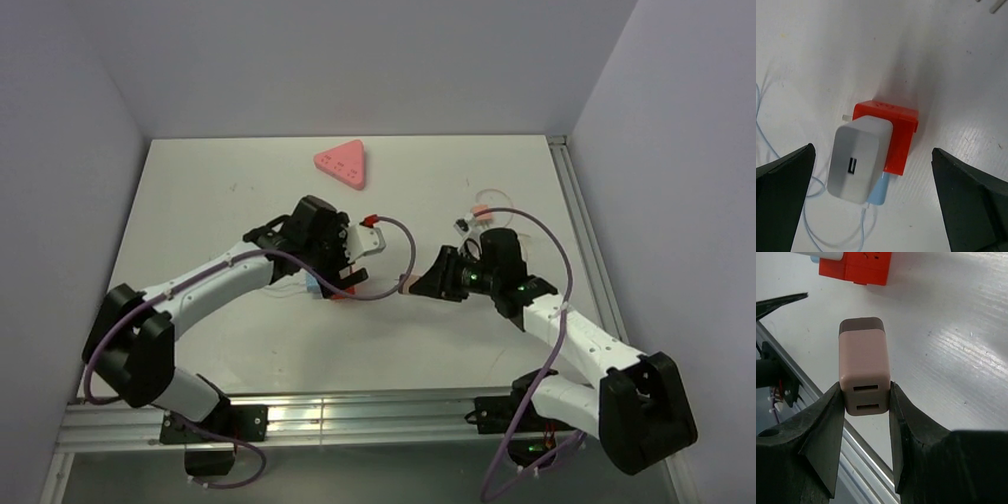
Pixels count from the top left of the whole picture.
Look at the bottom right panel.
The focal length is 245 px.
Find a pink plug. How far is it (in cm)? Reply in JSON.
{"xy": [864, 364], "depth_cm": 12.2}
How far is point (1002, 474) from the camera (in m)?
0.030
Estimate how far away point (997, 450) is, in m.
0.032
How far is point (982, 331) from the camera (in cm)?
20.4
